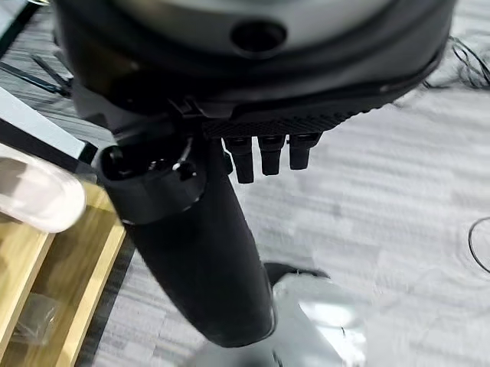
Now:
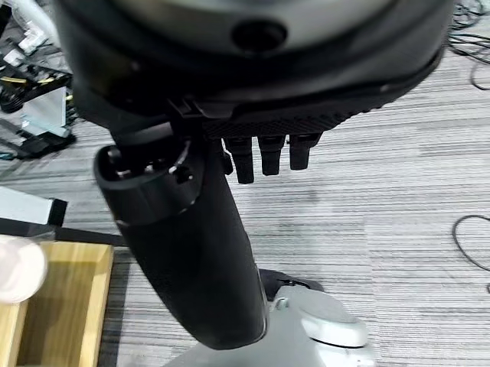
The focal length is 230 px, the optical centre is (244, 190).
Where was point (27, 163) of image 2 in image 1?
[66, 100]
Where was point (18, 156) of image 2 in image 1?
[61, 91]
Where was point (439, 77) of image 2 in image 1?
out of view
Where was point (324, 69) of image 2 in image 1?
on the gripper
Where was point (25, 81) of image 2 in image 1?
hidden
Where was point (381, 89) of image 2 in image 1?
on the gripper
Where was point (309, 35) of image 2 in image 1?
on the gripper
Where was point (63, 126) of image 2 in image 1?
hidden
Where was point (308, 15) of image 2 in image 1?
on the gripper
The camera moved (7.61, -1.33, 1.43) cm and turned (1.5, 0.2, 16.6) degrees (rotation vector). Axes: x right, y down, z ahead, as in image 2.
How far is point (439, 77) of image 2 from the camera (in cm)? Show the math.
In image 1: out of view, so can't triangulate
Depth by eye ≈ 64.5 cm
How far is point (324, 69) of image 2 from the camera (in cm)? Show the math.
In image 1: it moves with the camera, so can't triangulate
Depth by eye ≈ 4.8 cm
